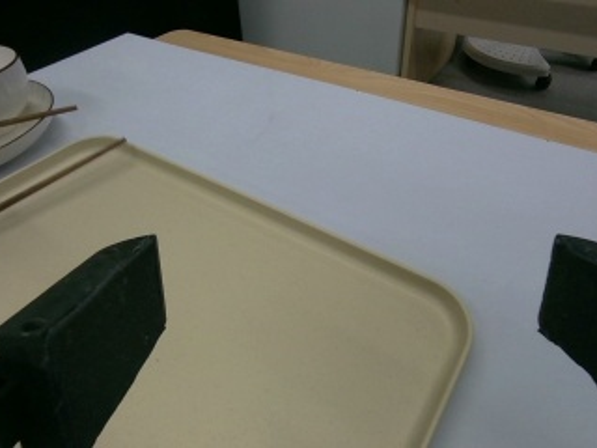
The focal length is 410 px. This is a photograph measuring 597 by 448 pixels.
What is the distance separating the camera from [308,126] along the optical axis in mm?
399

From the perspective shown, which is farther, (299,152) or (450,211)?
(299,152)

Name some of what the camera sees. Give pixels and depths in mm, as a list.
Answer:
- tray (293, 308): 246 mm

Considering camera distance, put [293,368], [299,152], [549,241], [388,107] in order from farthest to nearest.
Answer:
1. [388,107]
2. [299,152]
3. [549,241]
4. [293,368]

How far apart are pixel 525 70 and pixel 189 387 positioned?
179.2 centimetres

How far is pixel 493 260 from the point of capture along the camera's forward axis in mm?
264

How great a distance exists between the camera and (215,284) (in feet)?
0.864

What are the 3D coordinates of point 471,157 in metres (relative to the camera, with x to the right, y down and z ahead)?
(0.151, -0.058, 0.347)

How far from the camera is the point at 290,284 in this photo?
260 mm

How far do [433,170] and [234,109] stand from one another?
0.718 feet

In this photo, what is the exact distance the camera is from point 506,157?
0.345m

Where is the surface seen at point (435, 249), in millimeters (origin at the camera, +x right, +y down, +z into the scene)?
(94, 17, 275)

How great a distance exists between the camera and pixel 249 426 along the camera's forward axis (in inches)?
7.85

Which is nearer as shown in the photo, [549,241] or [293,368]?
[293,368]

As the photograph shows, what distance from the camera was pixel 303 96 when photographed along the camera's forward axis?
0.444 meters

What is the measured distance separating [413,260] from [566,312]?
0.184 metres

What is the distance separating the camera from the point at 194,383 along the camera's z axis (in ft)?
0.712

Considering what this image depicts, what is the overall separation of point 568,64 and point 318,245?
1.976m
